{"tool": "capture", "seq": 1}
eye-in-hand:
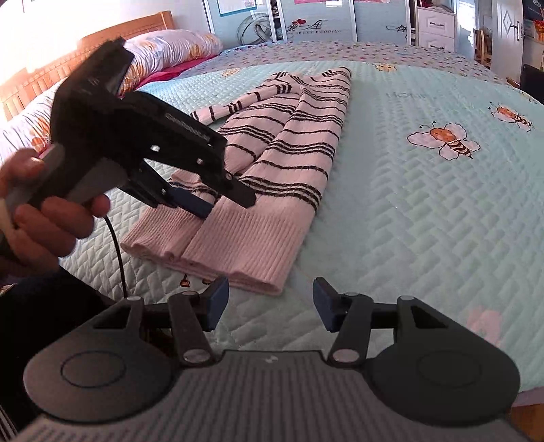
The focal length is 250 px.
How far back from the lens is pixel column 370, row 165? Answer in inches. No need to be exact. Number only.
12
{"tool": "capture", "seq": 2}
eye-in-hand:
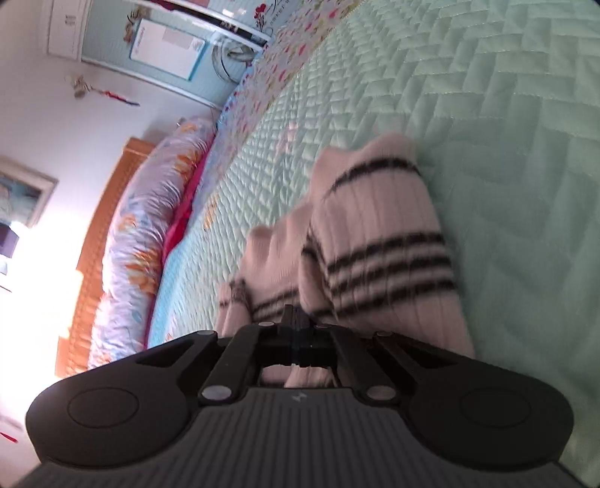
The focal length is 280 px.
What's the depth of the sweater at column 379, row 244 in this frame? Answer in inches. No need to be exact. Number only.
4
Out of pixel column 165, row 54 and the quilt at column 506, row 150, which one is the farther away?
pixel column 165, row 54
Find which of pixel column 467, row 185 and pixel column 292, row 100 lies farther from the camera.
pixel column 292, row 100
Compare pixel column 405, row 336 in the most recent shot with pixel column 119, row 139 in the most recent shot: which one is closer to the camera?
pixel column 405, row 336 in the most recent shot
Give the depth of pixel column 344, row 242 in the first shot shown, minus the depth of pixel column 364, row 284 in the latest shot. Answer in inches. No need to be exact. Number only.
5
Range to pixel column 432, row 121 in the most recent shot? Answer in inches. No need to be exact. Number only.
5
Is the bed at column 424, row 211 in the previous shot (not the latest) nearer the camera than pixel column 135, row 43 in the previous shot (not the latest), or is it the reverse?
bed at column 424, row 211 in the previous shot (not the latest)
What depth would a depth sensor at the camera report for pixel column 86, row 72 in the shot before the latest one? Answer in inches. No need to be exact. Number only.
4
